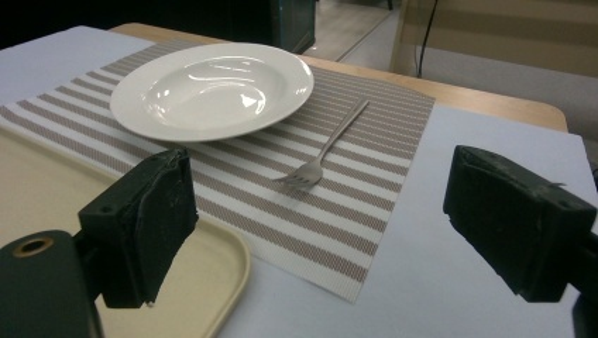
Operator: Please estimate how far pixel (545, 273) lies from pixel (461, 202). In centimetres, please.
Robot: My estimate is 2.8 cm.
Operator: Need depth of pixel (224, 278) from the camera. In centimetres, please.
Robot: I'd say 20.1 cm.
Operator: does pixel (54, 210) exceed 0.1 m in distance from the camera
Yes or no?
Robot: Yes
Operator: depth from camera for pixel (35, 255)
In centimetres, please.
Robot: 5.8 cm.
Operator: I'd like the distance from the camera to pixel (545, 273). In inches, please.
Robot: Pixel (545, 273) sits about 2.7 in away.
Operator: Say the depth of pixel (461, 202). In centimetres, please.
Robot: I'd say 9.2 cm.
